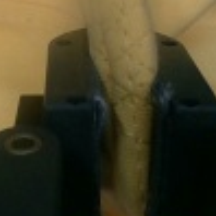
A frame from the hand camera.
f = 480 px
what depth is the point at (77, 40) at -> Its depth is about 108 mm.
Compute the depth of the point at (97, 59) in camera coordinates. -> Approximately 96 mm.
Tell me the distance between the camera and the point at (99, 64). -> 96 mm, roughly.
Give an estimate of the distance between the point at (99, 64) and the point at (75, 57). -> My estimate is 5 mm.
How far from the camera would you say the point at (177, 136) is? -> It's roughly 82 mm from the lens.
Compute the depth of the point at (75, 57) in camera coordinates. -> The camera is 96 mm from the point at (75, 57).
